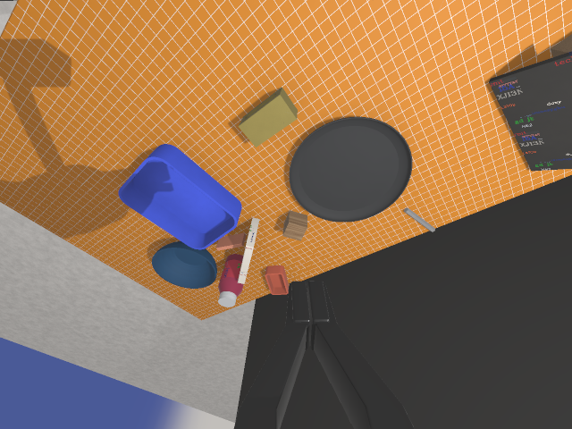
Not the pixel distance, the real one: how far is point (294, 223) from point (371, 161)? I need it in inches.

5.8 inches

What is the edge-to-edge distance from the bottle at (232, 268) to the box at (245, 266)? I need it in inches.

0.3 inches

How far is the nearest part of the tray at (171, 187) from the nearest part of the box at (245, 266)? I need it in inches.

0.9 inches

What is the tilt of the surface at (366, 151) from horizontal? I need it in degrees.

0 deg

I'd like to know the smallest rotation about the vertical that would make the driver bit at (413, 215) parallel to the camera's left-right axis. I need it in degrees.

36 deg

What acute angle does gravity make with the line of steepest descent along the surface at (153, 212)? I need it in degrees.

0 deg

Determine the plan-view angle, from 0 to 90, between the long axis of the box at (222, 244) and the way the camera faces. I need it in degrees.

69 deg

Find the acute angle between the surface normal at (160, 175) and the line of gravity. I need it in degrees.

0 deg

